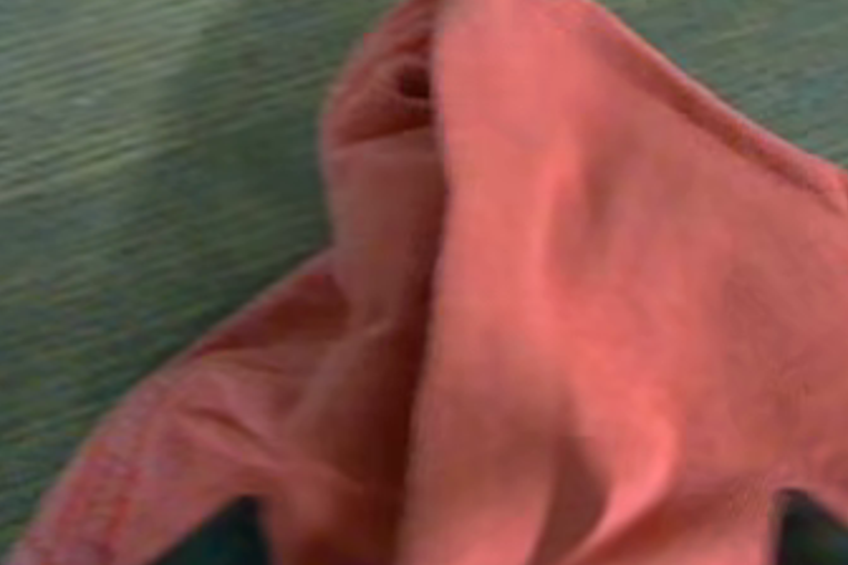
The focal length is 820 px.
i need the depth for the red cloth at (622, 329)
Use m. Round it. Answer: 0.12 m
Which way must you shift to be aligned with the red cloth: left or right? Answer: Right
